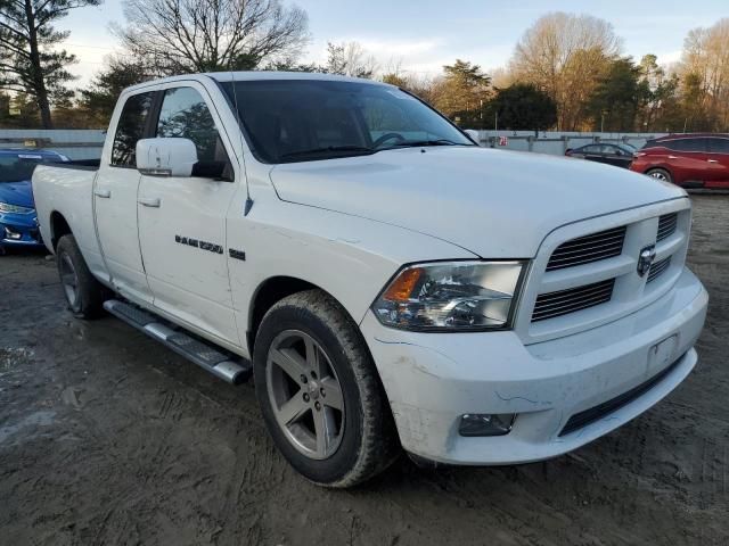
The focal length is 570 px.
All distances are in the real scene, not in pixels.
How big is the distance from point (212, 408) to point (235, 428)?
0.31 metres

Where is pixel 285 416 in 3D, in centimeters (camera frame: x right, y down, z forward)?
(-37, 67, 266)

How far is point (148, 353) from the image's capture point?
428 cm

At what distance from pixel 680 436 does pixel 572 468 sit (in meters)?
0.70

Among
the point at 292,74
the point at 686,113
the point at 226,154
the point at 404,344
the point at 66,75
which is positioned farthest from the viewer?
the point at 686,113

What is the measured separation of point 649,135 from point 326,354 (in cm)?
4538

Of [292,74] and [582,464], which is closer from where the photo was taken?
[582,464]

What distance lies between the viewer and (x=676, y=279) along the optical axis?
272 centimetres

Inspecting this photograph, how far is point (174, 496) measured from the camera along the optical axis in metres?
2.54

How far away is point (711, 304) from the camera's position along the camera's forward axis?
16.6 ft

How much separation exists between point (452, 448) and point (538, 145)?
28.6 metres

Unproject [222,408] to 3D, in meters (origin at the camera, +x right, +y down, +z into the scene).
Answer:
(-0.84, 0.80, 3.35)

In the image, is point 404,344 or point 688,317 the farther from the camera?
point 688,317

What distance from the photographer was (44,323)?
201 inches

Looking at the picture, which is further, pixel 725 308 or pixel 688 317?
pixel 725 308

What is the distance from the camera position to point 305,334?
238 cm

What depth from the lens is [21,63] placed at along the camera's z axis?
2864cm

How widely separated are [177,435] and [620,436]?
233 cm

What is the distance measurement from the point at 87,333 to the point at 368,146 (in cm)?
309

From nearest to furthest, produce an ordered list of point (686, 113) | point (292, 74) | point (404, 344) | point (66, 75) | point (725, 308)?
point (404, 344)
point (292, 74)
point (725, 308)
point (66, 75)
point (686, 113)

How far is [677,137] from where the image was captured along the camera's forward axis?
1544 centimetres

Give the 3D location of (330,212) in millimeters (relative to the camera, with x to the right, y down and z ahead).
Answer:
(-136, -247, 2309)

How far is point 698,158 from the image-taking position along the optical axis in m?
14.8
